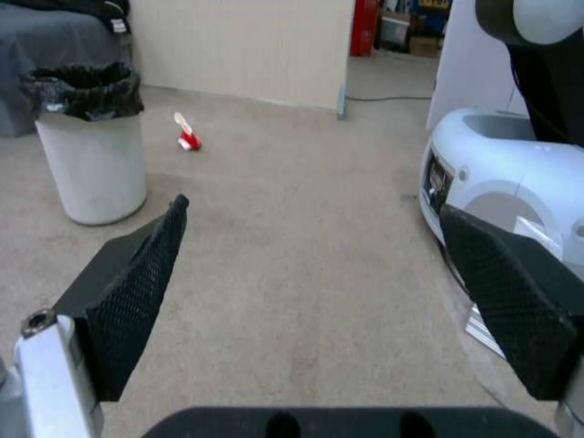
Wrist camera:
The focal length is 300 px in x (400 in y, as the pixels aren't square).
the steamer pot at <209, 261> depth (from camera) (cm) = Can't see any steamer pot.
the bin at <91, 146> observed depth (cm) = 65
